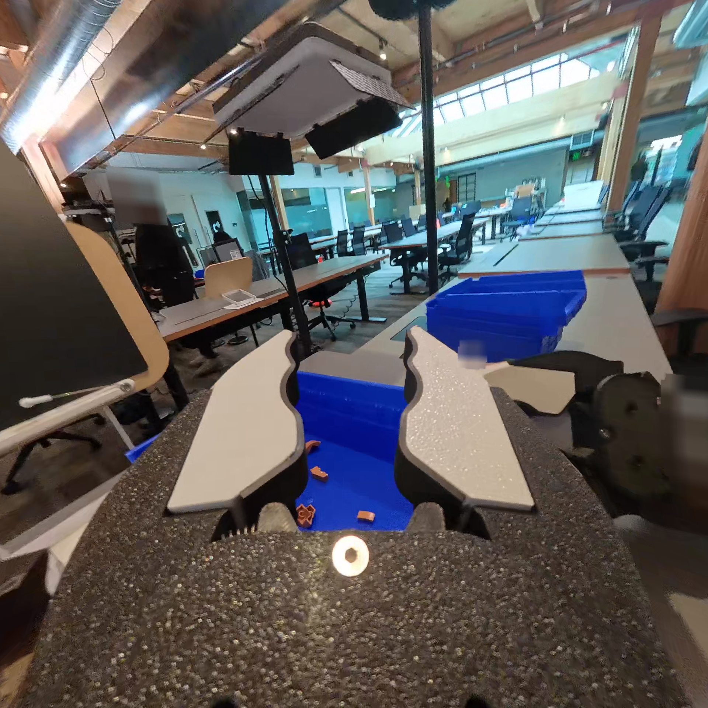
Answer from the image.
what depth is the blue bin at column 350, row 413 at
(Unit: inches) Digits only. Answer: 15.0
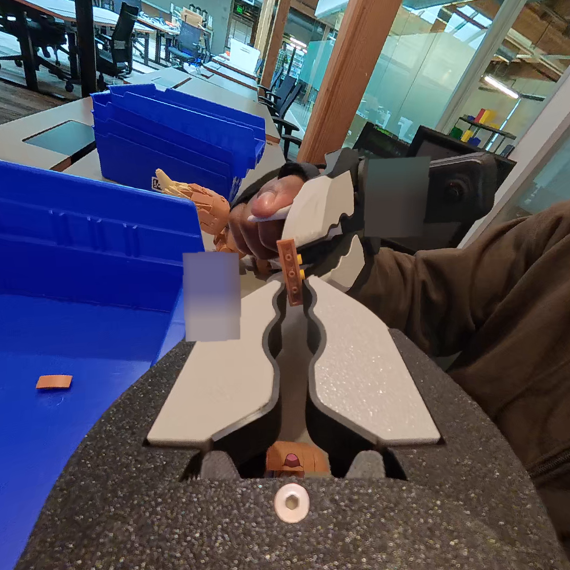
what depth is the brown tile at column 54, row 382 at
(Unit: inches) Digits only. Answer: 7.3
